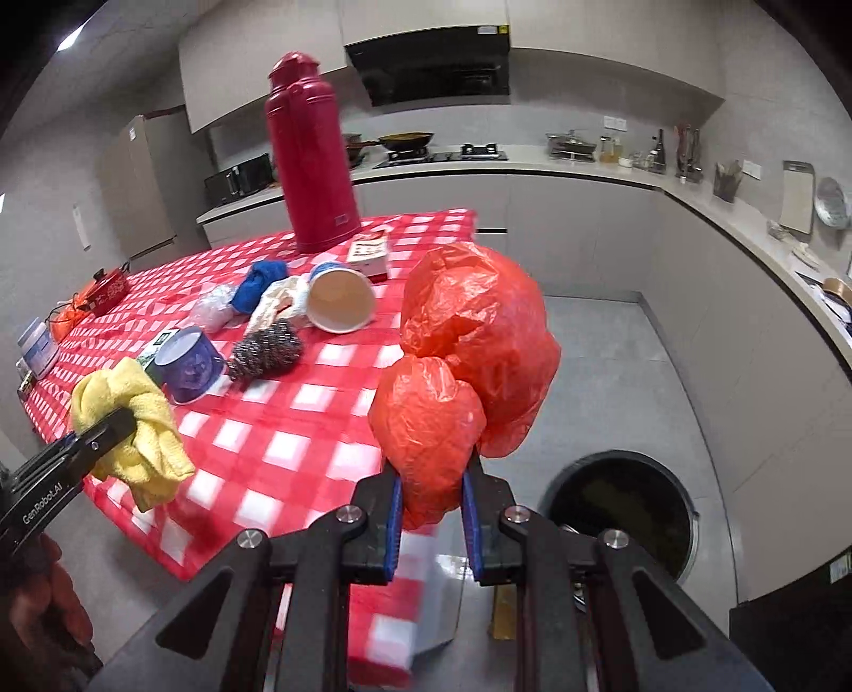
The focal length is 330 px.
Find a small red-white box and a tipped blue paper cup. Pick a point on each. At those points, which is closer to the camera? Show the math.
Small red-white box: at (370, 255), depth ~ 39.6 cm
Tipped blue paper cup: at (341, 301), depth ~ 31.6 cm
Compare the depths: 31.6 < 39.6
Answer: tipped blue paper cup
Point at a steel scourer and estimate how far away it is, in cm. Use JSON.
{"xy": [265, 348], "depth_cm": 27.9}
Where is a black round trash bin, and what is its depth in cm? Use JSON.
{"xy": [623, 511], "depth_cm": 44.3}
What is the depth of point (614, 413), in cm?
121.4
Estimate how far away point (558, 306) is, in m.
1.792
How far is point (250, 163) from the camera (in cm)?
169.6
